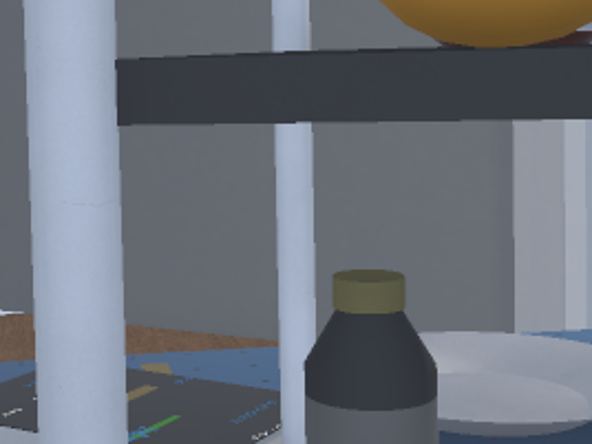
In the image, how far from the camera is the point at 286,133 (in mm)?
619

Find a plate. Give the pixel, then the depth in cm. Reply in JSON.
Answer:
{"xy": [533, 383], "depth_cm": 84.2}

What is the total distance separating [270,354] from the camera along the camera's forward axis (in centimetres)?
93.2

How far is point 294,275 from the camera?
2.063 ft

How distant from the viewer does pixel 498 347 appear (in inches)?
35.11

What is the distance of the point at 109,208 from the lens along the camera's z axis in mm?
248

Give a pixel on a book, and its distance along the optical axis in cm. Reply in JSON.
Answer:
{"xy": [171, 436], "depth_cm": 65.8}

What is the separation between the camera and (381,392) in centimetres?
49.6

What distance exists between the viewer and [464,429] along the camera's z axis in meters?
0.737

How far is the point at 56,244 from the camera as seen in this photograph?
0.803ft
